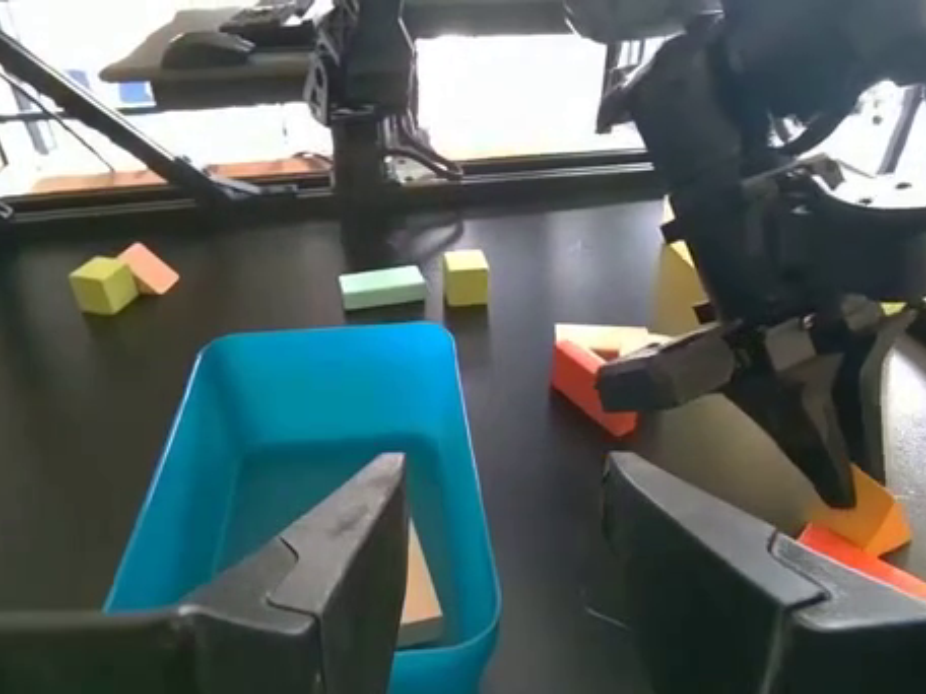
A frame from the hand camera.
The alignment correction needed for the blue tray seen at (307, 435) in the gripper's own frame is 0.092 m to the left and 0.111 m down.
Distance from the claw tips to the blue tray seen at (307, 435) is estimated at 0.277 m.
